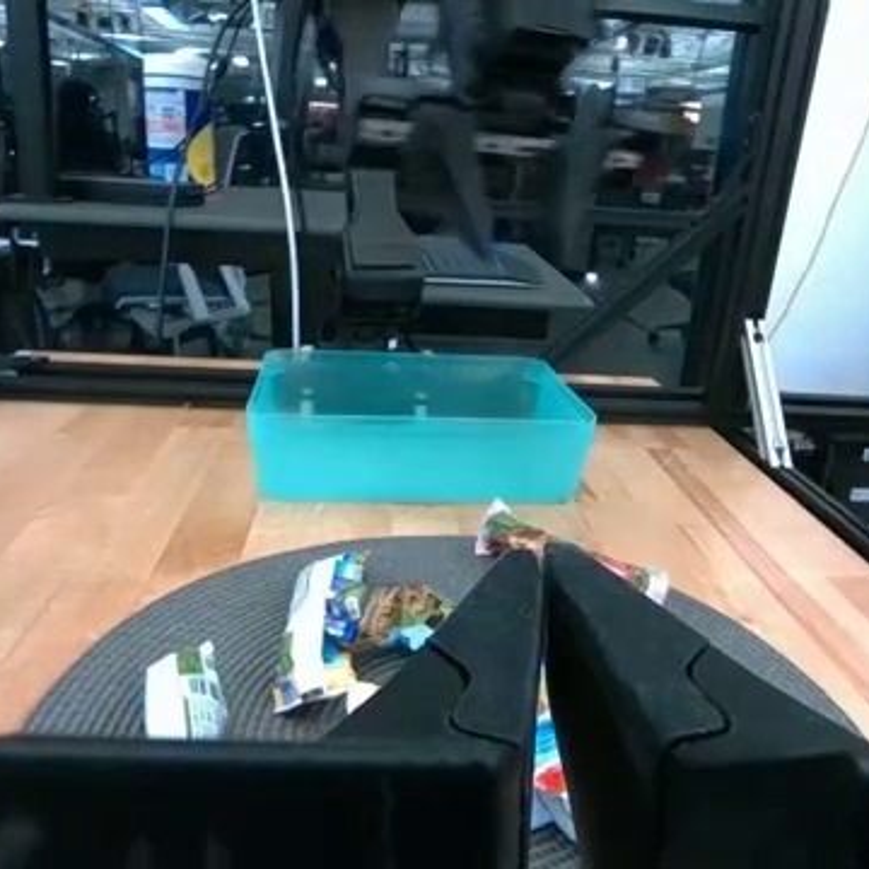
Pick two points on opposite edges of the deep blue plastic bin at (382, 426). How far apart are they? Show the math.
Physical size ≈ 24.5 cm
Edges: (249, 426), (592, 426)
Size in pixels = 592 − 249 = 343 px
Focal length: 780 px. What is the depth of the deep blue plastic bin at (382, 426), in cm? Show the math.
Distance = focal length × physical size / size in pixels = 780 × 24.5 / 343 = 55.7 cm
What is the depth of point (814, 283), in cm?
290.4
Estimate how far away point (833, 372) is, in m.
2.995
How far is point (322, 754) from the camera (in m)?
0.035
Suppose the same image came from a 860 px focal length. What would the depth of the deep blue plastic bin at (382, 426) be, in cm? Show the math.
Distance = focal length × physical size / size in pixels = 860 × 24.5 / 343 = 61.4 cm
